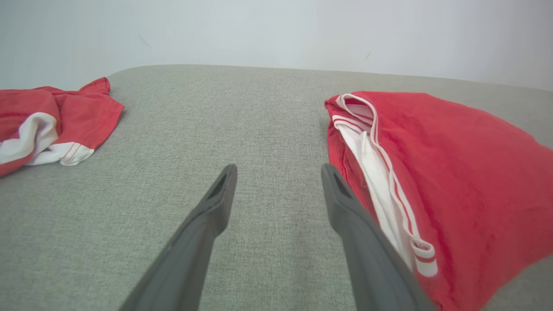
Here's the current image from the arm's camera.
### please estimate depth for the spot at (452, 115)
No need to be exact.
0.20m, roughly.

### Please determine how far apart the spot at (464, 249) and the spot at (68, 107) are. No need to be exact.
Approximately 0.39m.

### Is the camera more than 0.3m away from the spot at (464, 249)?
No.

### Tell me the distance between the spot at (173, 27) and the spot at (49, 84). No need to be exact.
Best guess: 0.43m.

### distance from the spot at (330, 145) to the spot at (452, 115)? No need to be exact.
Around 0.12m.

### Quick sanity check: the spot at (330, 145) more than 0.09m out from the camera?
Yes.

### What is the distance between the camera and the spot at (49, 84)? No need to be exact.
That's 0.57m.

